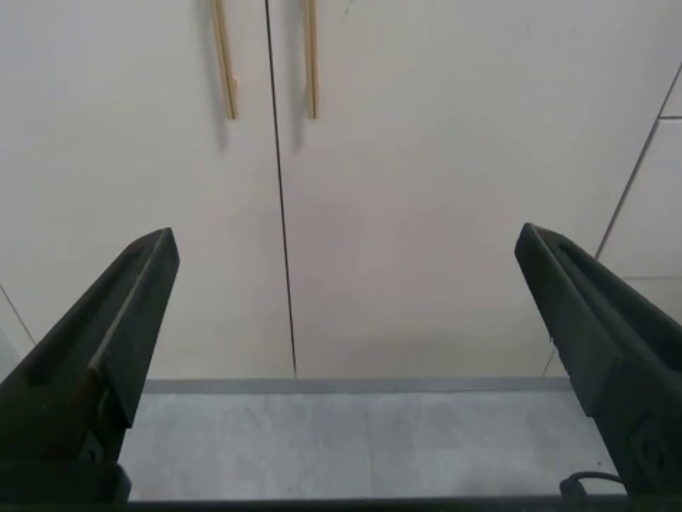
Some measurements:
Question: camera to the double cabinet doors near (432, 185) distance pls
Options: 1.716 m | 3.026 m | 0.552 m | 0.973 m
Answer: 0.552 m

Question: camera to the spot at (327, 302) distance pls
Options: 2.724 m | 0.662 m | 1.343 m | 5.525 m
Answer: 0.662 m

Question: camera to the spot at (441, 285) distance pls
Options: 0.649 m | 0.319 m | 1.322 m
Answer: 0.649 m

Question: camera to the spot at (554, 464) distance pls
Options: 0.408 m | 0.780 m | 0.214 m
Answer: 0.780 m

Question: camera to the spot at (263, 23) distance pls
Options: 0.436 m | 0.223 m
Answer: 0.436 m

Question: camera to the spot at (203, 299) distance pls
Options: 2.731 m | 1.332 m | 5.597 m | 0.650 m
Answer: 0.650 m

